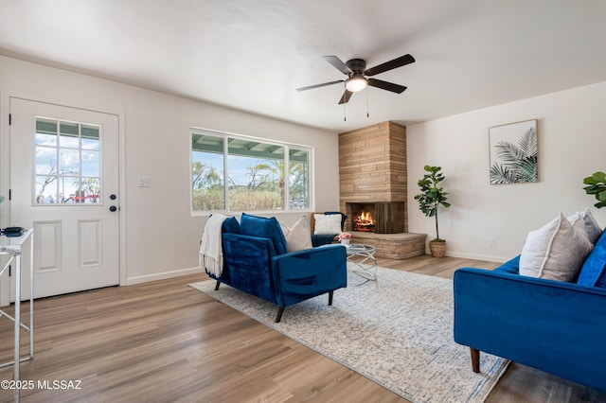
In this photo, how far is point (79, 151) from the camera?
10.9ft

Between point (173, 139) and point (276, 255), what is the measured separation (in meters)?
2.62

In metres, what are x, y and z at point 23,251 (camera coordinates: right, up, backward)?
(-2.97, -0.53, -3.00)

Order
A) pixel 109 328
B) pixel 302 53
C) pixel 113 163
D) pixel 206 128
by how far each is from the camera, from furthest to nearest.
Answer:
pixel 206 128 → pixel 113 163 → pixel 302 53 → pixel 109 328

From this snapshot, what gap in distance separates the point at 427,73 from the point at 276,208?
327 cm

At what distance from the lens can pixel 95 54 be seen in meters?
2.84

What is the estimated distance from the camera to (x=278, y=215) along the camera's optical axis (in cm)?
527

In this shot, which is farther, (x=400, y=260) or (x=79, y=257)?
(x=400, y=260)

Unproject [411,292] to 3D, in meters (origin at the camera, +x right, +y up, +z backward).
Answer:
(1.20, -1.01, -3.11)

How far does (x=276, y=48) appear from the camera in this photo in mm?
2781

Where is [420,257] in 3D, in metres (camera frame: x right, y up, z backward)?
(2.11, -1.01, -5.05)

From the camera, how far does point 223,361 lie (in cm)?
181

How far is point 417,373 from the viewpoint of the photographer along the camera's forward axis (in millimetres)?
1663

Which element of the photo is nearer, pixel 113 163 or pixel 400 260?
pixel 113 163

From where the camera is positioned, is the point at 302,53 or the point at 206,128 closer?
the point at 302,53

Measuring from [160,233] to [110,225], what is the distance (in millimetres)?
581

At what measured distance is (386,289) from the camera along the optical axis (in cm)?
322

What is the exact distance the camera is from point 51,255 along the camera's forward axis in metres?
3.09

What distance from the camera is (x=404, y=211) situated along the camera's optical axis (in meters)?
5.73

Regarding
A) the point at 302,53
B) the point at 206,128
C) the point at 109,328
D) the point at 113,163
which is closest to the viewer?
the point at 109,328

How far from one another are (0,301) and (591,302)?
181 inches

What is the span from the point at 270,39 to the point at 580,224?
273 cm

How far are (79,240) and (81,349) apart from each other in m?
1.74
